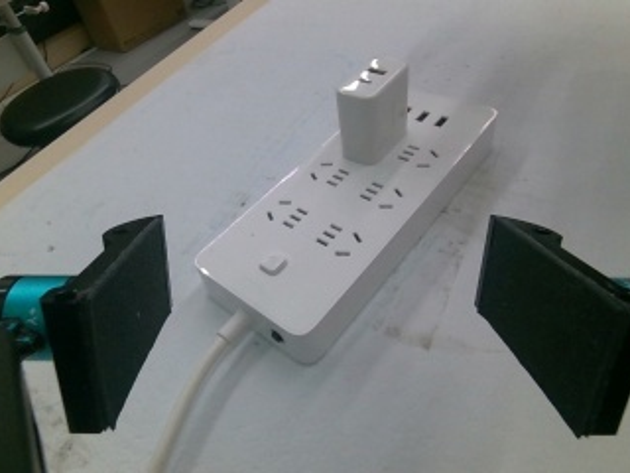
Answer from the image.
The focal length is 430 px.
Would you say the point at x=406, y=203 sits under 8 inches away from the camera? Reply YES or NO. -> NO.
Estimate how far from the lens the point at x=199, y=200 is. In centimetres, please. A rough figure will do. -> Approx. 32 centimetres.
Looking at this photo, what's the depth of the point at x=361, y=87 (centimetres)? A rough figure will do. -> Approx. 25 centimetres.
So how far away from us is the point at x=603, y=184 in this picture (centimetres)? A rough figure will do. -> Approx. 28 centimetres.
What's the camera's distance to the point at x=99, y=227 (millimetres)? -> Approx. 317 millimetres.
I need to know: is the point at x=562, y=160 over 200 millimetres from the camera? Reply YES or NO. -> YES.
